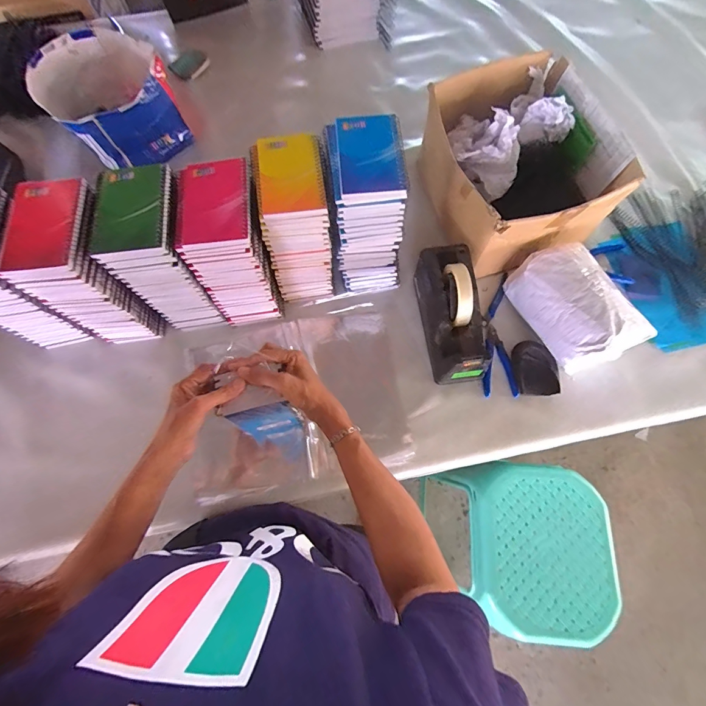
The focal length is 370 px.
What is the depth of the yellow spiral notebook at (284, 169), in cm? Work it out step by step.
Edge pixels: (283, 135), (293, 212)
True span ≈ 10.3 cm
Span in pixels = √((293 − 283)² + (212 − 135)²) = 78 px
Distance = focal length × true span / span in pixels = 370 × 10.3 / 78 = 48.9 cm
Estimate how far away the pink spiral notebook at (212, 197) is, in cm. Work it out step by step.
Edge pixels: (213, 161), (213, 243)
True span ≈ 10.6 cm
Span in pixels = 243 − 161 = 82 px
Distance = focal length × true span / span in pixels = 370 × 10.6 / 82 = 47.8 cm
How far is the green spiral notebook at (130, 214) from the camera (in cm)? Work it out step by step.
Edge pixels: (131, 169), (132, 258)
True span ≈ 11.2 cm
Span in pixels = √((132 − 131)² + (258 − 169)²) = 89 px
Distance = focal length × true span / span in pixels = 370 × 11.2 / 89 = 46.6 cm
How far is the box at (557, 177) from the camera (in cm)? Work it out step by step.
Edge pixels: (428, 199), (616, 125)
True span ≈ 34.7 cm
Span in pixels = √((616 − 428)² + (199 − 125)²) = 202 px
Distance = focal length × true span / span in pixels = 370 × 34.7 / 202 = 63.6 cm
